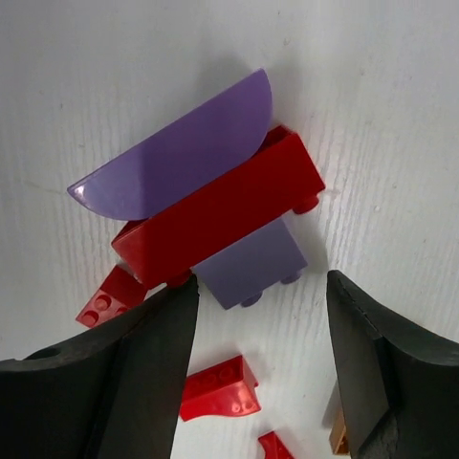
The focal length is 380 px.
Would the red lego near (219, 391) need a longer hook than the curved purple brick near (214, 138) to pull it in to the camera?
=> yes
Reading the picture as a north-up map, is the red lego near (219, 391) further north than the small dark purple block near (268, 257)?
=> no
